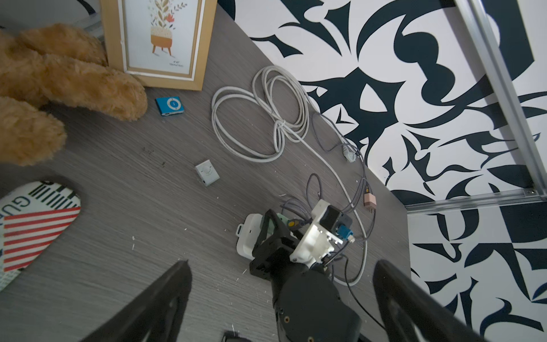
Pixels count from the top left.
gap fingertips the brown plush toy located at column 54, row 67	311 millimetres.
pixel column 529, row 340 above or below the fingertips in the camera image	Below.
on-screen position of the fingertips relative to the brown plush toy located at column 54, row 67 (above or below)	Below.
